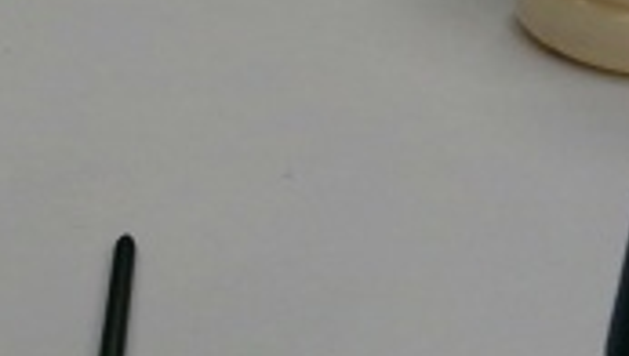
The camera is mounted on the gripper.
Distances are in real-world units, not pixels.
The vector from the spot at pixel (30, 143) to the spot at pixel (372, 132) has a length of 140 millimetres.
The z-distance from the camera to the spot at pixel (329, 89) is 364 millimetres.
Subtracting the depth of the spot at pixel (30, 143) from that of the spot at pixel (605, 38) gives 79 millimetres.
